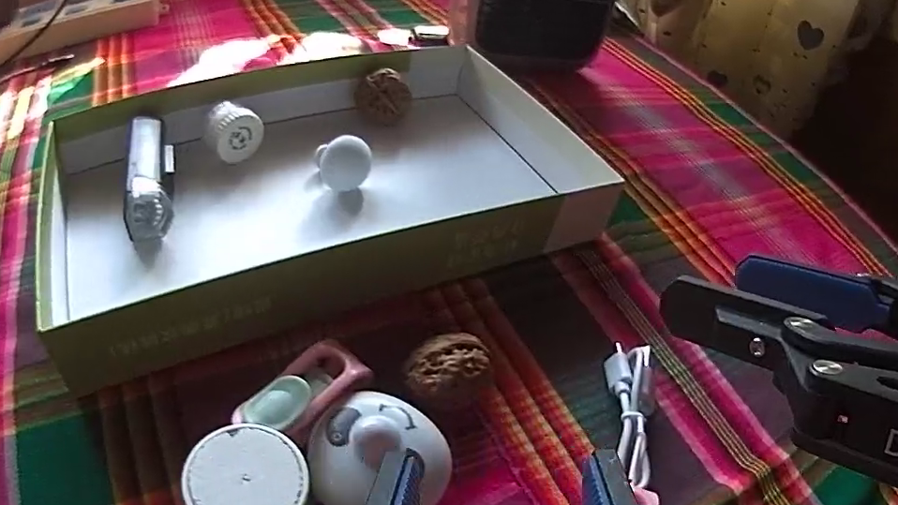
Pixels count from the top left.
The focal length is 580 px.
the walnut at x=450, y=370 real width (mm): 28
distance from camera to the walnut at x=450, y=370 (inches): 7
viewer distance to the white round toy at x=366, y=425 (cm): 16
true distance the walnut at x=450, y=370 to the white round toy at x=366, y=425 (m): 0.04
